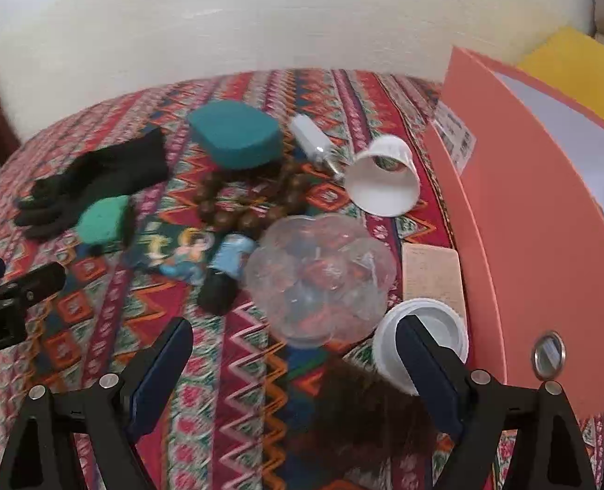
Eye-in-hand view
Find the depth of the point at x=343, y=434.
A) 31 centimeters
B) 146 centimeters
C) 15 centimeters
D) 68 centimeters
Answer: C
depth of the point at x=424, y=390
A) 5 centimeters
B) 8 centimeters
C) 13 centimeters
Answer: B
The point at x=507, y=259 is how far from the camera?
A) 4 centimeters
B) 10 centimeters
C) 16 centimeters
D) 7 centimeters
Answer: C
